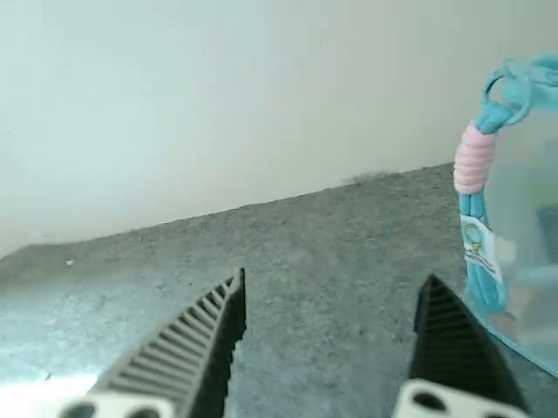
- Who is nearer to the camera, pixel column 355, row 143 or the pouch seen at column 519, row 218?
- The pouch seen at column 519, row 218
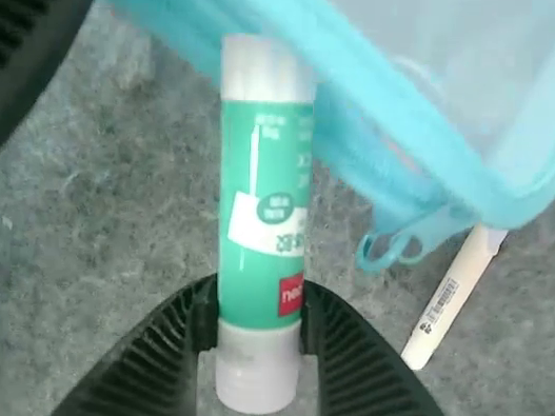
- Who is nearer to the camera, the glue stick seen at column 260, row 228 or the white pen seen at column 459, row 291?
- The glue stick
